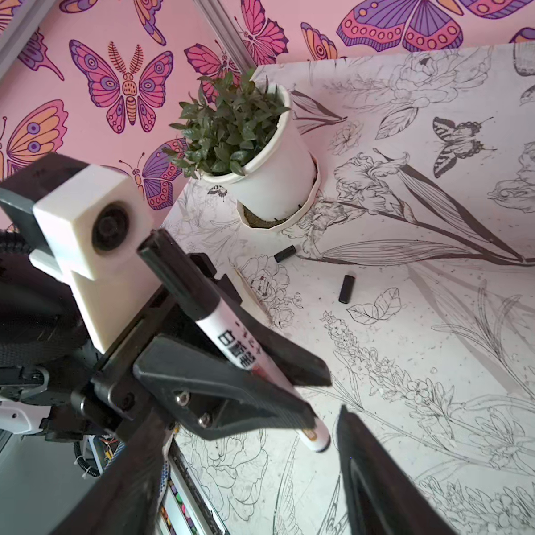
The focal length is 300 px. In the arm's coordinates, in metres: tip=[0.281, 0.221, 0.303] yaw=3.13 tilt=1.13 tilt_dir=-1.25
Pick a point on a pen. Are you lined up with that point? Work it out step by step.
Pen: at (204, 307)
Where the gripper would land if it went straight down: (411, 452)
Error right in the picture: about -0.012 m
Error up in the picture: about 0.040 m
Picture right, in the arm's axes = (cos(yaw), sin(yaw)) = (cos(3.13), sin(3.13)) = (-1.000, 0.012)
Picture up, in the arm's axes = (-sin(yaw), cos(yaw)) = (-0.012, -1.000)
Move = error right * picture right + error up * picture up = -0.012 * (-1.000, 0.012) + 0.040 * (-0.012, -1.000) = (0.012, -0.040) m
Target = tip + move = (0.281, 0.221) + (0.012, -0.040) = (0.293, 0.181) m
Length of the move = sqrt(0.012^2 + (-0.040)^2) = 0.042 m
Lined up (within 0.02 m)? 0.042 >= 0.02, so no
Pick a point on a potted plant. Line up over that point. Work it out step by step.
Potted plant: at (246, 153)
Where the gripper would land if it went straight down: (411, 452)
Error right in the picture: about -0.090 m
Error up in the picture: about 0.319 m
Picture right, in the arm's axes = (cos(yaw), sin(yaw)) = (cos(3.13), sin(3.13)) = (-1.000, 0.012)
Picture up, in the arm's axes = (-sin(yaw), cos(yaw)) = (-0.012, -1.000)
Move = error right * picture right + error up * picture up = -0.090 * (-1.000, 0.012) + 0.319 * (-0.012, -1.000) = (0.086, -0.320) m
Target = tip + move = (0.281, 0.221) + (0.086, -0.320) = (0.367, -0.099) m
Length of the move = sqrt(0.086^2 + (-0.320)^2) = 0.331 m
Lined up to begin with (within 0.02 m)? 0.331 >= 0.02, so no
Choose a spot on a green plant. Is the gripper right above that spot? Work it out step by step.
Green plant: at (228, 130)
Where the gripper would land if it went straight down: (411, 452)
Error right in the picture: about -0.102 m
Error up in the picture: about 0.344 m
Picture right, in the arm's axes = (cos(yaw), sin(yaw)) = (cos(3.13), sin(3.13)) = (-1.000, 0.012)
Picture up, in the arm's axes = (-sin(yaw), cos(yaw)) = (-0.012, -1.000)
Move = error right * picture right + error up * picture up = -0.102 * (-1.000, 0.012) + 0.344 * (-0.012, -1.000) = (0.098, -0.345) m
Target = tip + move = (0.281, 0.221) + (0.098, -0.345) = (0.379, -0.124) m
Length of the move = sqrt(0.098^2 + (-0.345)^2) = 0.359 m
Lined up (within 0.02 m)? 0.359 >= 0.02, so no
